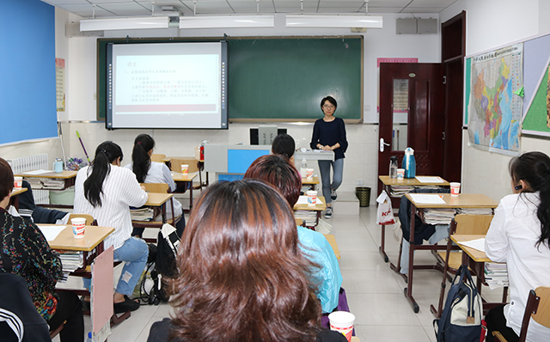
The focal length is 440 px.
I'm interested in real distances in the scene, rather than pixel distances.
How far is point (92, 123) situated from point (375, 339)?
6.07m

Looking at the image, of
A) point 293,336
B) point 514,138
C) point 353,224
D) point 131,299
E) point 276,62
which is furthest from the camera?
point 276,62

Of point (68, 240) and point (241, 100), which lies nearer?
point (68, 240)

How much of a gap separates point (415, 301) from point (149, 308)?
201 cm

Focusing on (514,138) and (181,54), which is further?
(181,54)

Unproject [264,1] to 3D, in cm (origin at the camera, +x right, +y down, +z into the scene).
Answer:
(-15, -241, 619)

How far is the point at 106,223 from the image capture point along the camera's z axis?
9.85ft

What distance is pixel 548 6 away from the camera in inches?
151

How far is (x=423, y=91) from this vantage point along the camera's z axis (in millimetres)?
6512

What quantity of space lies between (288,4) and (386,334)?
5.06 m

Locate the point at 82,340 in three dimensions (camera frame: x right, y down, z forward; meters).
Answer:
(-1.03, 0.91, 2.33)

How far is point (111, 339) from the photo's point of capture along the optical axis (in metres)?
2.76

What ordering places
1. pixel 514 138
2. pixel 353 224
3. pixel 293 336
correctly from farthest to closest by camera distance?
pixel 353 224
pixel 514 138
pixel 293 336

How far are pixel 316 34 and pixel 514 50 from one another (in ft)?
10.0

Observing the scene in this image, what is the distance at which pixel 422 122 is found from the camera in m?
6.56

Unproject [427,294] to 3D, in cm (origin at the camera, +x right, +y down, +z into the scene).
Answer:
(122, 99, 348)

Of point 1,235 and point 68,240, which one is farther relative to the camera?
point 68,240

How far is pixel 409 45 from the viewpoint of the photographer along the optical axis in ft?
22.0

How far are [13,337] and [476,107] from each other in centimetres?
529

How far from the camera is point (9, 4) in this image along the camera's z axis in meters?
5.57

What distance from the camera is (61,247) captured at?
230cm

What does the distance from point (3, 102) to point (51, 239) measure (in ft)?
13.3

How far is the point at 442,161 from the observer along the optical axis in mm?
6578
